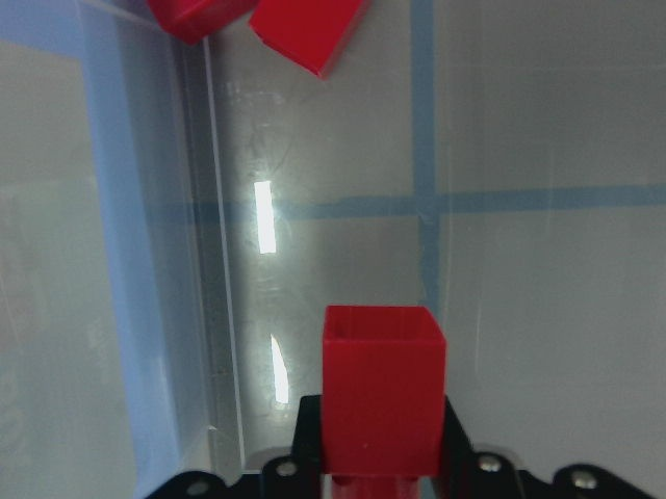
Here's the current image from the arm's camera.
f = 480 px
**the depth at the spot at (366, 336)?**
I'd say 0.140 m.

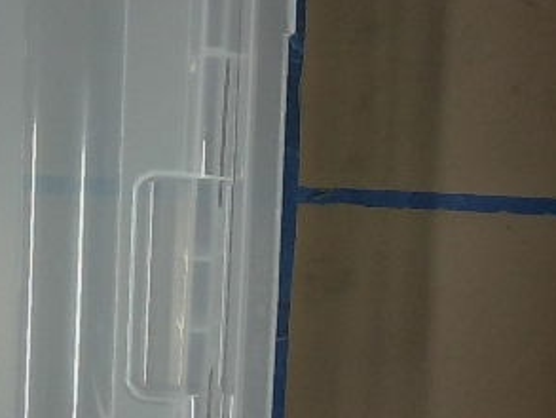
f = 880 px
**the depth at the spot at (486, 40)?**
I'd say 0.504 m.

